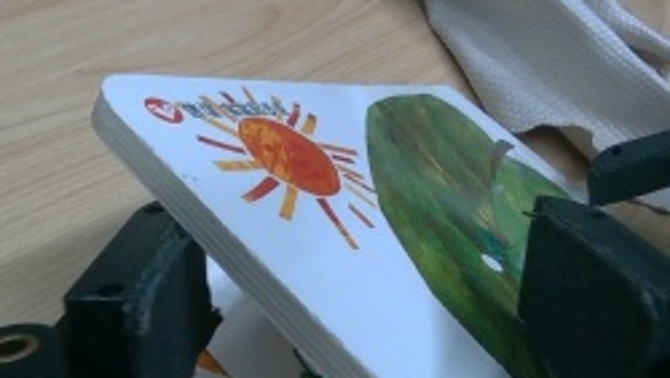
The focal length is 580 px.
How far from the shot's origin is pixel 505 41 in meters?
0.279

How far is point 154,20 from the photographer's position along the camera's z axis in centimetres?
24.1

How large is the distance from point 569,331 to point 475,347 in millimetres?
14

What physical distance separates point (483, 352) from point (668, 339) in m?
0.028

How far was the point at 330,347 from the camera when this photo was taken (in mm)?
76

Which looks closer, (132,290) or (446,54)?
(132,290)

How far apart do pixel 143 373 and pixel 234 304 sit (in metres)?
0.096

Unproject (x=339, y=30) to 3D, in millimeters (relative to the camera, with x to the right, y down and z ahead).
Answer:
(2, -73, 273)

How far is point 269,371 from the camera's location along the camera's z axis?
156mm

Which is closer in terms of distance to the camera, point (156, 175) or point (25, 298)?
point (156, 175)

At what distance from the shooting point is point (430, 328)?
88 millimetres

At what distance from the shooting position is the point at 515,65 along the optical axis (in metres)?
0.275

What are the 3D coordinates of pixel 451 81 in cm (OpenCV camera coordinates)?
(5.3, -4.9, 27.2)

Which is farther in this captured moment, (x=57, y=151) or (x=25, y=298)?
(x=57, y=151)

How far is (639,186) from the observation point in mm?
209

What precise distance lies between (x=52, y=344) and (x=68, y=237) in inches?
4.39

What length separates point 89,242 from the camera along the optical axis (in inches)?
6.60

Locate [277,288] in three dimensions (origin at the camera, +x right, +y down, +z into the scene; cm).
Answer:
(-0.8, 1.4, 7.9)

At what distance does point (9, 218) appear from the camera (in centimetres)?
16.5

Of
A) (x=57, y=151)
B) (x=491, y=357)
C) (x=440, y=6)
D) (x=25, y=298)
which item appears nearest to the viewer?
(x=491, y=357)

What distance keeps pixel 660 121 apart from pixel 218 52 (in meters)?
0.198

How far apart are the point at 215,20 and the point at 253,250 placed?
195 millimetres

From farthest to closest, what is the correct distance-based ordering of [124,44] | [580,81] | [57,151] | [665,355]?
[580,81], [124,44], [57,151], [665,355]
